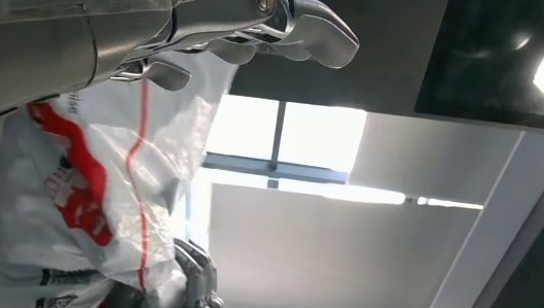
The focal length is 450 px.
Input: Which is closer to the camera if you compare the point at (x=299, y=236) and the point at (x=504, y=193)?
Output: point at (x=504, y=193)
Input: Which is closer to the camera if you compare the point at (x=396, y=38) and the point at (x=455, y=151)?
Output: point at (x=396, y=38)
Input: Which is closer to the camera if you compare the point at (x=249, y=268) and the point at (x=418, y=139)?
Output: point at (x=418, y=139)
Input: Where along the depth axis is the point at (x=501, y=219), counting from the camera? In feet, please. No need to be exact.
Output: 8
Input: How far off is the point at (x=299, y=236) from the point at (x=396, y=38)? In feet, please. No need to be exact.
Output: 8
